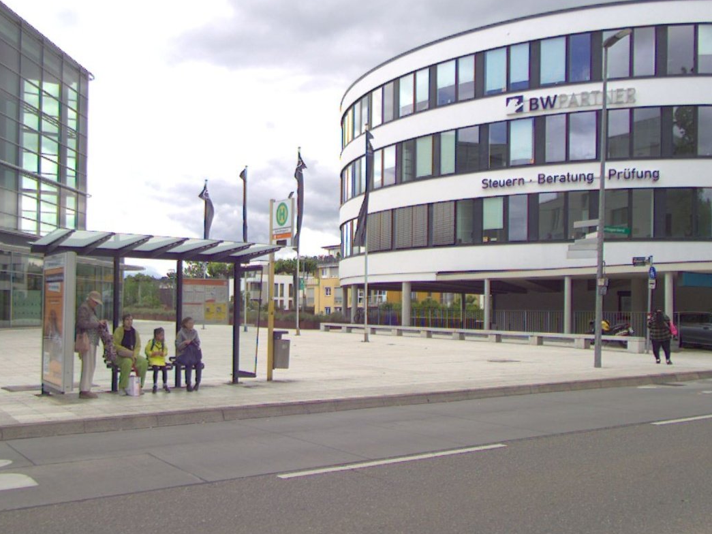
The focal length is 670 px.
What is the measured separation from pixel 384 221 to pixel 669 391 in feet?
91.2

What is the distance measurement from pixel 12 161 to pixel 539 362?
29.1m

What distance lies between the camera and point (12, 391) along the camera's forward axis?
32.9 ft

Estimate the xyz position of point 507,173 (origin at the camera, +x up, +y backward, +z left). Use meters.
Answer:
(4.47, -35.48, -7.43)

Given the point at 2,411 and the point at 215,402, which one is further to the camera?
the point at 215,402

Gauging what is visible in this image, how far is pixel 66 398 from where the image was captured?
9346 mm

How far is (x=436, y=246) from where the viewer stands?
37.3 m

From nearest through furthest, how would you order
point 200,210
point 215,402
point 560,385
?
point 215,402 → point 560,385 → point 200,210

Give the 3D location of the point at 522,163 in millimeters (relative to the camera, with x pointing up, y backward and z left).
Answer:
(4885, -35224, -8070)

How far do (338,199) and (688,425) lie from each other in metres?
38.8

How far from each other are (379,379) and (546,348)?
39.2ft

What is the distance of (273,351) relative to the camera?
43.2ft

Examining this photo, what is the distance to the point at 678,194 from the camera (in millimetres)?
38862

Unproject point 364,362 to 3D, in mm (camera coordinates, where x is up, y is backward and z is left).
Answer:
(-2331, -17229, -175)

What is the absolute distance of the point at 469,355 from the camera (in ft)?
65.0

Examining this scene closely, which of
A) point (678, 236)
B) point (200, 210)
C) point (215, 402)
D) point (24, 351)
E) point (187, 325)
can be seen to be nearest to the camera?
point (215, 402)

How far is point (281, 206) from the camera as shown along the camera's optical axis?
12.9m

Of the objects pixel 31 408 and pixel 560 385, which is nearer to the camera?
pixel 31 408

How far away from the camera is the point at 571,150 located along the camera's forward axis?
127 ft

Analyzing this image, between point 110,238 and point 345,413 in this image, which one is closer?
point 345,413

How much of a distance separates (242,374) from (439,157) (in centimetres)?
2648

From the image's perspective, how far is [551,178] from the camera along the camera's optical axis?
1366 inches

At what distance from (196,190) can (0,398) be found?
3307 cm
